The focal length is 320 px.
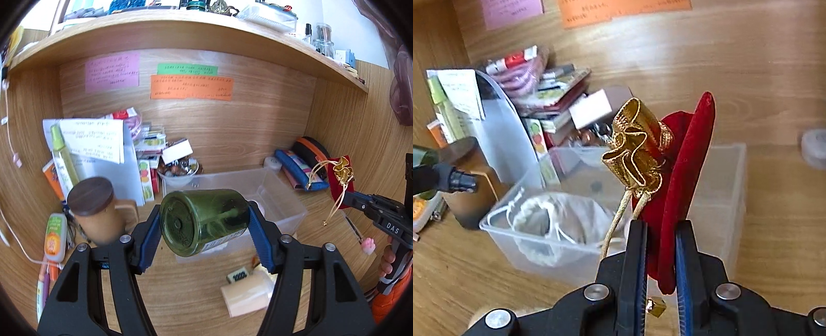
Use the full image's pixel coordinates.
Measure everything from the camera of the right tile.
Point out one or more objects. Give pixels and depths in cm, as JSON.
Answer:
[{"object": "pale cloth bag", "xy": [558, 223], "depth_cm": 29.9}, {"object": "red velvet pouch", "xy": [686, 171], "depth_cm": 11.0}]

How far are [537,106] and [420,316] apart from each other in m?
0.33

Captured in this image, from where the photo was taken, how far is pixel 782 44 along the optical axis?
34.8 centimetres

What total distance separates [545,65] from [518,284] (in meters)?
0.32

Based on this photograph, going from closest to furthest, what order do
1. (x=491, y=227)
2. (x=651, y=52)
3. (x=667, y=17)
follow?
(x=491, y=227) < (x=667, y=17) < (x=651, y=52)

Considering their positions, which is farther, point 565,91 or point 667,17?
point 565,91

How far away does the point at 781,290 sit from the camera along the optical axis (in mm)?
243

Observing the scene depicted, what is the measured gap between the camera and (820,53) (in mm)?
327

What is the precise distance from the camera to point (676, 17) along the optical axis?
390mm

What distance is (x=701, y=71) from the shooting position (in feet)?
1.38

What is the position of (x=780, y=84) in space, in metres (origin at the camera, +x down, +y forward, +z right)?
(-0.112, 0.379, 0.217)

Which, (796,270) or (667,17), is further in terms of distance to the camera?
(667,17)

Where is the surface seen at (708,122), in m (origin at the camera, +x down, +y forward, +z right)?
(-0.017, 0.114, 0.033)

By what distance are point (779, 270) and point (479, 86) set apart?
0.45 metres

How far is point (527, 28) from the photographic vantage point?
19.54 inches

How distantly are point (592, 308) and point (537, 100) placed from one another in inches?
15.68

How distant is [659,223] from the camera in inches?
4.55

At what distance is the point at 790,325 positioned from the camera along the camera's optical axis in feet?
0.21
